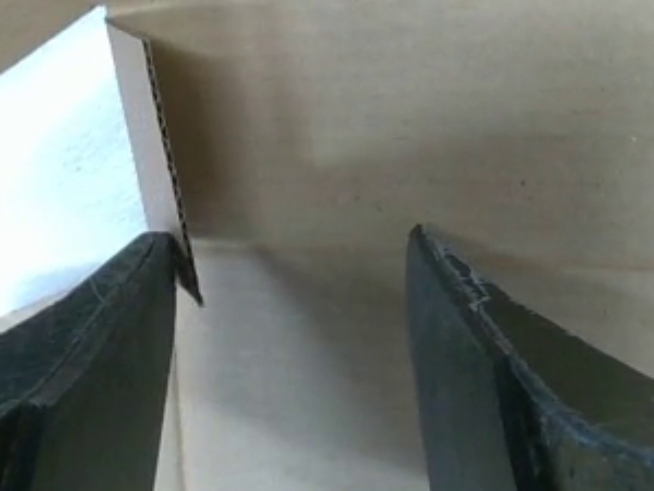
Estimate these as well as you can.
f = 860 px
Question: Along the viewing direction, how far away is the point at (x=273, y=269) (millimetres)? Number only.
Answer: 160

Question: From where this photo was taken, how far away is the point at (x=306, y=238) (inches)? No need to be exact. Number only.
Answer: 6

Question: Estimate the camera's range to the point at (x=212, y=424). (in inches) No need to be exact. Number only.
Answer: 7

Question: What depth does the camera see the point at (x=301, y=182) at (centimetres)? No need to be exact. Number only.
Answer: 15

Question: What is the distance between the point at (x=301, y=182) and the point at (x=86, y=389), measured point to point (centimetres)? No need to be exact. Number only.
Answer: 7

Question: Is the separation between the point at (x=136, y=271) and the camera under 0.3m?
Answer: yes

